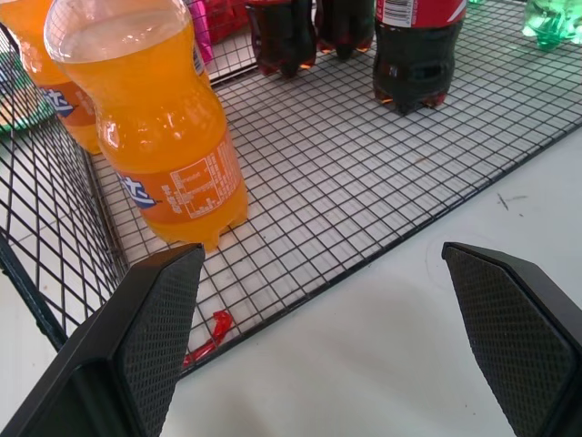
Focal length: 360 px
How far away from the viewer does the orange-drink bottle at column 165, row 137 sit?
About 6.2 inches.
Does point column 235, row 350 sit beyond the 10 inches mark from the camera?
No.
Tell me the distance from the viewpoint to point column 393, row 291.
It's about 6.9 inches away.
